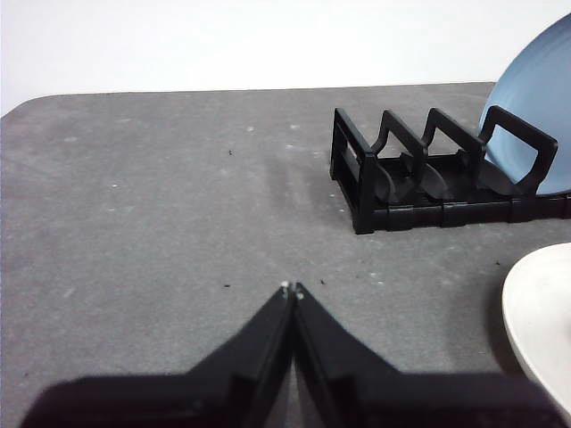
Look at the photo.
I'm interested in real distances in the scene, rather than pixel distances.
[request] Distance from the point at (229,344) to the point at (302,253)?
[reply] 10.0 inches
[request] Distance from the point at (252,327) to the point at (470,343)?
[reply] 8.6 inches
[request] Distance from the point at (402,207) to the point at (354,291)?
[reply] 4.1 inches
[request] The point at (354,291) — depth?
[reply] 12.0 inches
